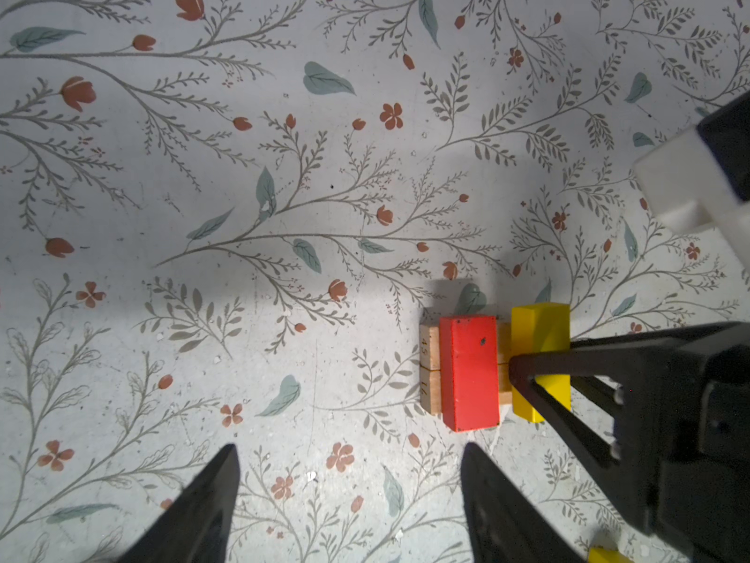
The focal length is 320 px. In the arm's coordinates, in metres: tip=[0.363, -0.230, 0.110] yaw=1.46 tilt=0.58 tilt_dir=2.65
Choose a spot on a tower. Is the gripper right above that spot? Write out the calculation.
Tower: at (468, 371)
Going straight down, the gripper lands at: (308, 385)
Gap right in the picture ≈ 0.088 m
Gap up in the picture ≈ 0.009 m
Picture right, in the arm's axes = (cos(yaw), sin(yaw)) = (cos(1.46), sin(1.46)) = (0.111, 0.994)
Picture up, in the arm's axes = (-sin(yaw), cos(yaw)) = (-0.994, 0.111)
Move = gap right × picture right + gap up × picture up = 0.088 × (0.111, 0.994) + 0.009 × (-0.994, 0.111) = (0.001, 0.088) m
Target = tip + move = (0.363, -0.230) + (0.001, 0.088) = (0.364, -0.142) m
Distance to move = √(0.001² + 0.088²) = 0.088 m
Lined up (within 0.02 m)? 0.088 ≥ 0.02, so no
